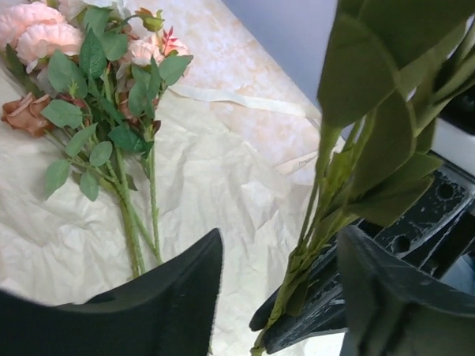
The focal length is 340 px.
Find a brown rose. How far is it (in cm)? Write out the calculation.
Pixel: (21, 110)
Edge pixels: (24, 97), (29, 133)
Size in the image = √((29 - 24)² + (133 - 97)²) = 36 px
Physical size ≈ 3.6 cm
Distance = focal length · physical size / size in the image = 340 · 3.6 / 36 = 34.0 cm
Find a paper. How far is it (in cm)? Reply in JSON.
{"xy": [31, 245], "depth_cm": 30.5}
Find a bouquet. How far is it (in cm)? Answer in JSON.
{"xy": [95, 66], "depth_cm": 38.6}
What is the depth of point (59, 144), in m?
0.371
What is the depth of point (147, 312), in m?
0.066
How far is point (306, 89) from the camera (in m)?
0.749
